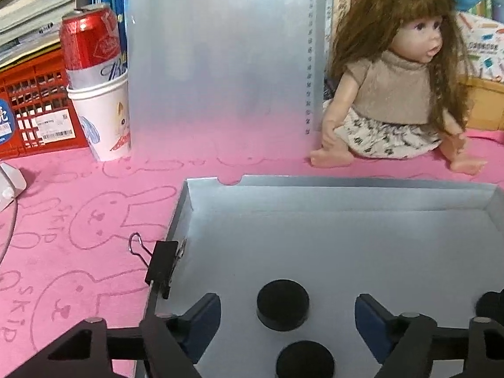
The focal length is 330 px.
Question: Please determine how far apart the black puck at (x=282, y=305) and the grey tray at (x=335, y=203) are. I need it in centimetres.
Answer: 11.3

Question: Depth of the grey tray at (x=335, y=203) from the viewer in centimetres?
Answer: 27.9

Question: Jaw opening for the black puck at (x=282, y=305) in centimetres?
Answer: 3.3

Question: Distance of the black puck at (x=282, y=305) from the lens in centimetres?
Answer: 20.0

